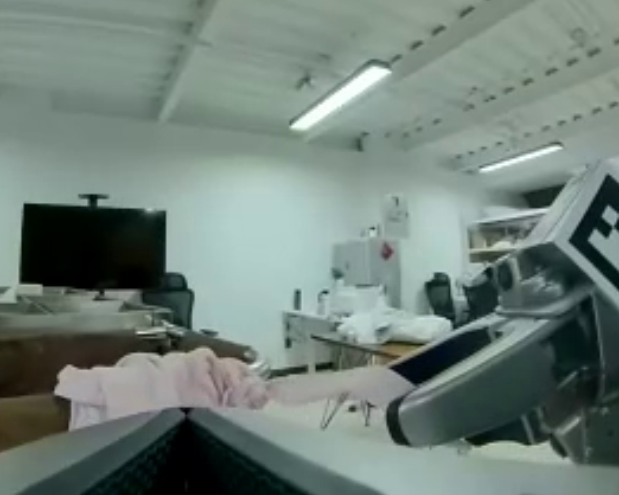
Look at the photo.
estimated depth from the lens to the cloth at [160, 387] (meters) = 0.277
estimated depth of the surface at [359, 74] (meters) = 2.554
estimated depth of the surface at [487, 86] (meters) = 3.661
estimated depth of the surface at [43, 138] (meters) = 2.675
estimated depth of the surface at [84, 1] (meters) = 1.740
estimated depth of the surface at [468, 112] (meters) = 4.291
